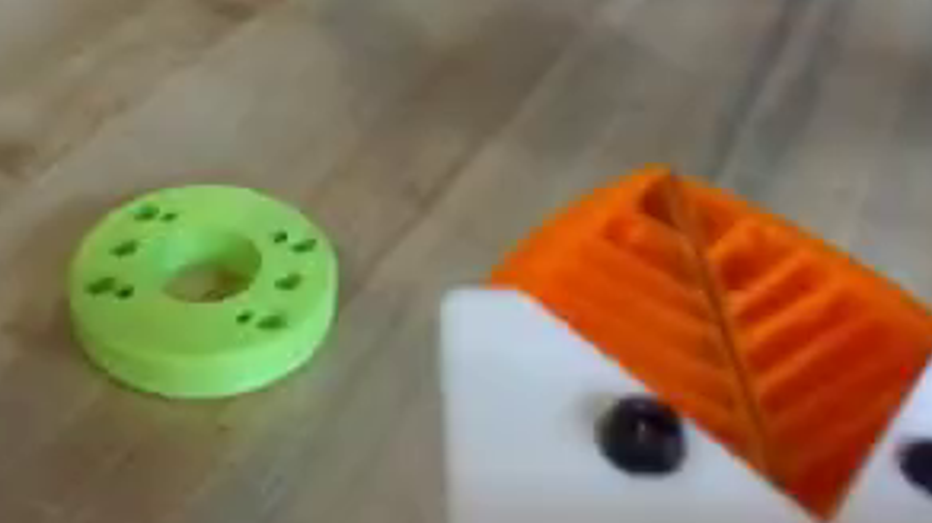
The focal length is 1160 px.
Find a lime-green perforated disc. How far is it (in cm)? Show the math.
Pixel: (202, 266)
Edge pixels: (71, 291), (336, 291)
Size in the image = 336 − 71 = 265 px
Real size ≈ 8.7 cm
Depth = focal length × real size ÷ size in the image = 1160 × 8.7 ÷ 265 = 38.1 cm
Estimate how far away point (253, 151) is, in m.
0.480
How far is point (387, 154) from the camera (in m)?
0.484
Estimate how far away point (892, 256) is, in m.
0.455
